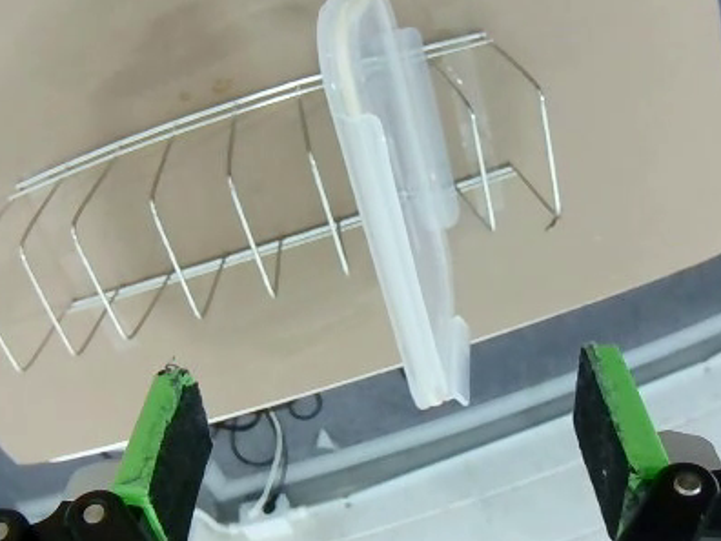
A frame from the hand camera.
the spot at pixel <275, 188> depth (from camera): 39.2 centimetres
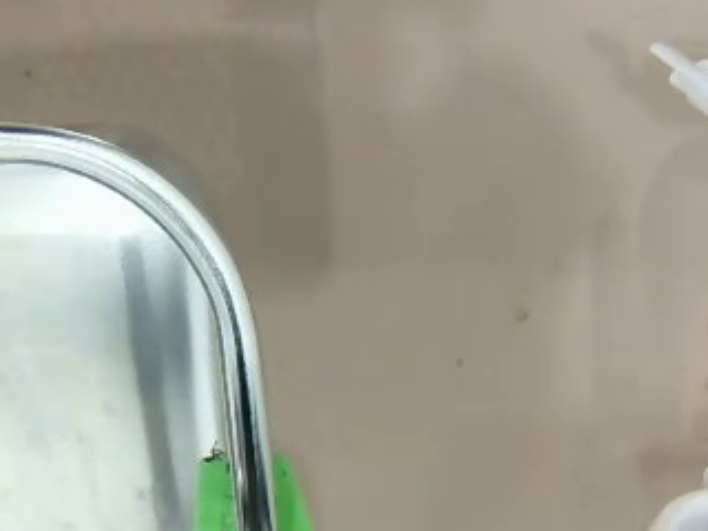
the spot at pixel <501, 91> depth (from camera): 26.9 centimetres
